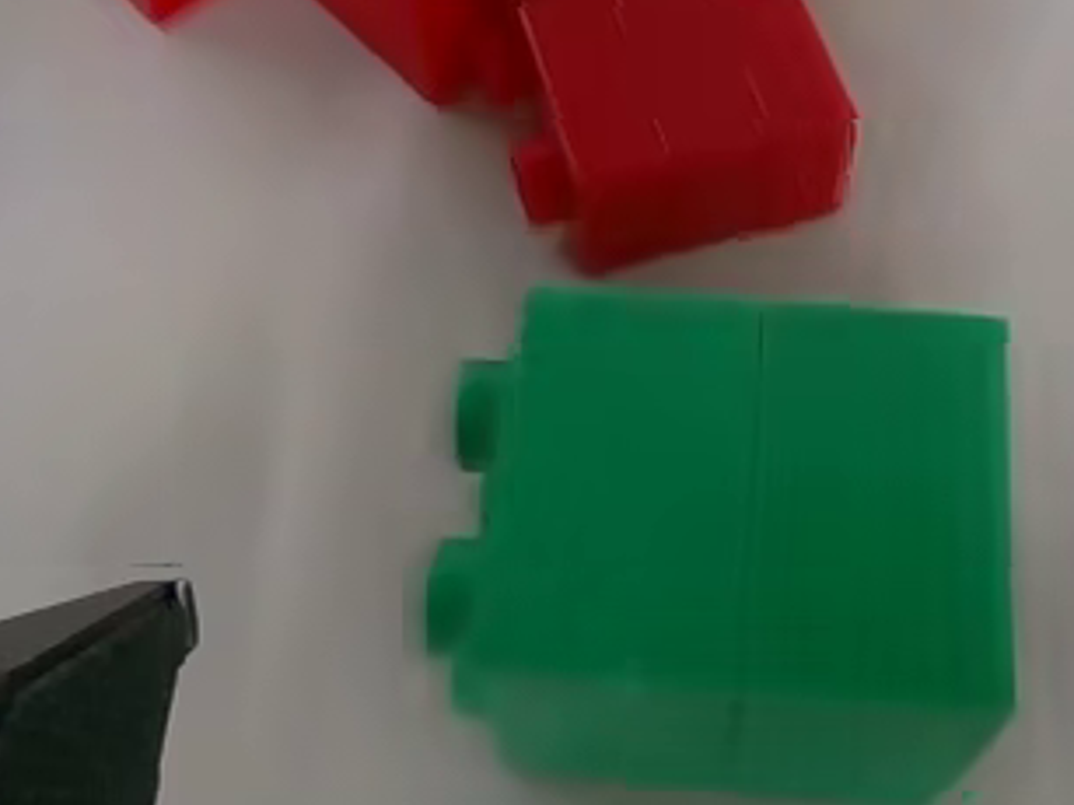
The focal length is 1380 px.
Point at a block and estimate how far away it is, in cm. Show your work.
Location: (701, 124)
Opposite edges: (543, 116), (822, 48)
Size in the image = sqrt((822 - 543)^2 + (116 - 48)^2) = 287 px
Physical size: about 2.9 cm
Distance = focal length * physical size / size in the image = 1380 * 2.9 / 287 = 13.9 cm
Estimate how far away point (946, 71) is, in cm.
15.6
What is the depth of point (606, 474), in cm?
10.8
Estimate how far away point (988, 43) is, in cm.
15.8
